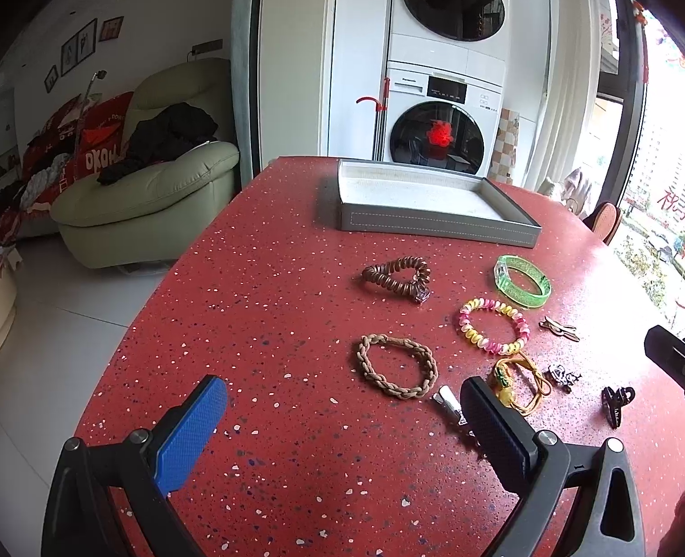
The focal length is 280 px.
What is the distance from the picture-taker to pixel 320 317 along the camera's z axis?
0.223m

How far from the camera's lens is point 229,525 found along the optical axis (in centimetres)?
9.6

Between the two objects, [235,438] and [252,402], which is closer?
[235,438]

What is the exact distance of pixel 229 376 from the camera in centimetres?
17.5

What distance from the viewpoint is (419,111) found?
114.3 centimetres

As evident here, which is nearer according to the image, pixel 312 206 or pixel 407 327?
pixel 407 327

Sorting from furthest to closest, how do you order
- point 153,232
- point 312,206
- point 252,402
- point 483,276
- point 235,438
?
point 153,232 → point 312,206 → point 483,276 → point 252,402 → point 235,438

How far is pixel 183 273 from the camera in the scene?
0.264 metres

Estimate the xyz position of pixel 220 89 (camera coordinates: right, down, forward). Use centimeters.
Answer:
(-64.0, -102.0, 113.1)

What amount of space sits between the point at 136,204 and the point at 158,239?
177mm

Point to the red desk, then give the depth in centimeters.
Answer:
(267,304), 23.3 centimeters

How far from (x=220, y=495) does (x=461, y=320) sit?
0.218 metres

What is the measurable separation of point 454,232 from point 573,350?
0.666 ft

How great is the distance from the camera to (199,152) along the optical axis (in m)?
0.889

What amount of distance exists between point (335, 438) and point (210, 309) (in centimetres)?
15.4

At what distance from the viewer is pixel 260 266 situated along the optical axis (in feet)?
0.909

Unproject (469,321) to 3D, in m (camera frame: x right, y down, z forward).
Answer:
(0.106, 0.035, 0.215)

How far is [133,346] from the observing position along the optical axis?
18.4cm
